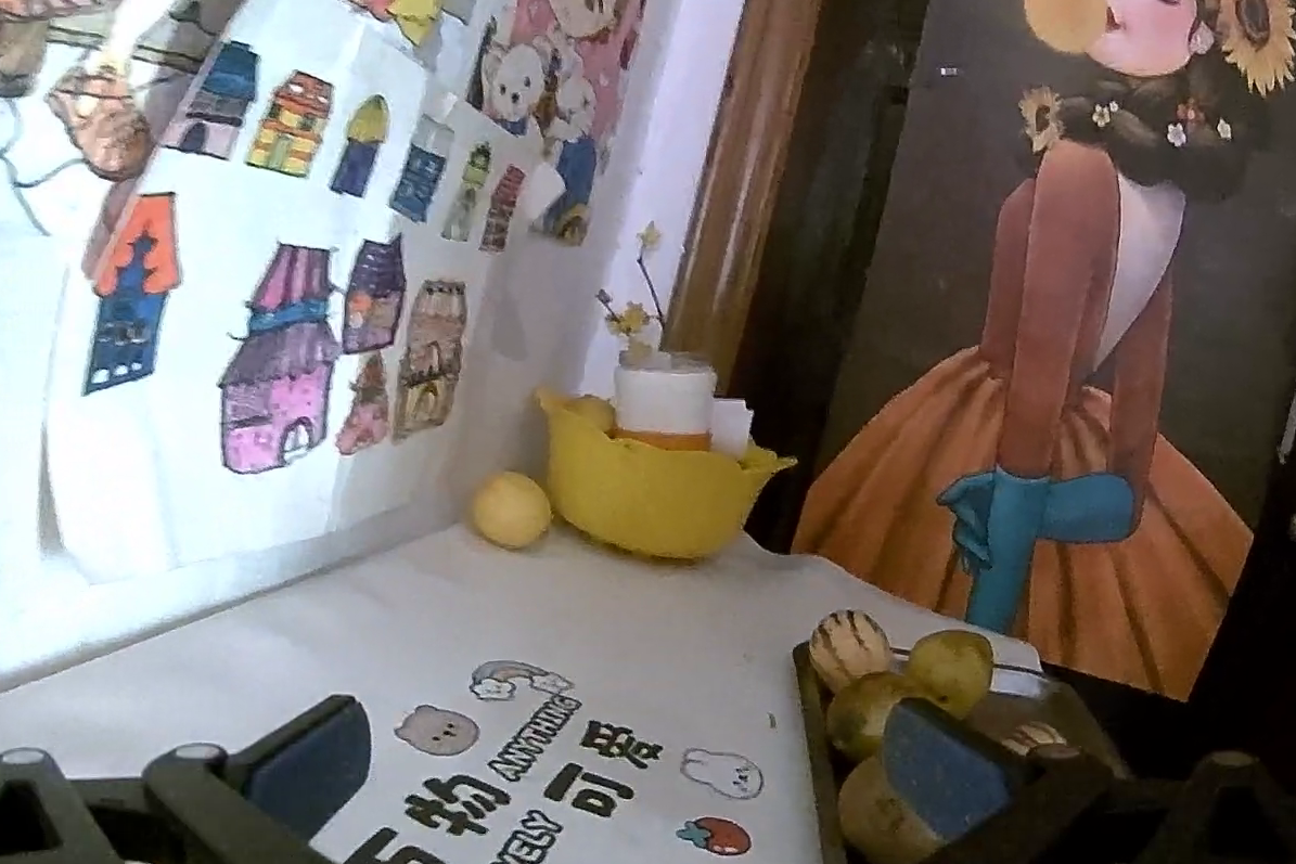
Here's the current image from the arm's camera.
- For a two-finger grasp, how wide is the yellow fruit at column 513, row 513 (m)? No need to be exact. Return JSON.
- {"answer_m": 0.06}
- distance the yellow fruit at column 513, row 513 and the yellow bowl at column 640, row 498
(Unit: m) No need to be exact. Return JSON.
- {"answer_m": 0.10}
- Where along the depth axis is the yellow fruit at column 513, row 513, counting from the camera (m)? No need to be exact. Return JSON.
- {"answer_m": 0.58}
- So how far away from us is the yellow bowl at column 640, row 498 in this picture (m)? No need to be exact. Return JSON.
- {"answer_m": 0.61}
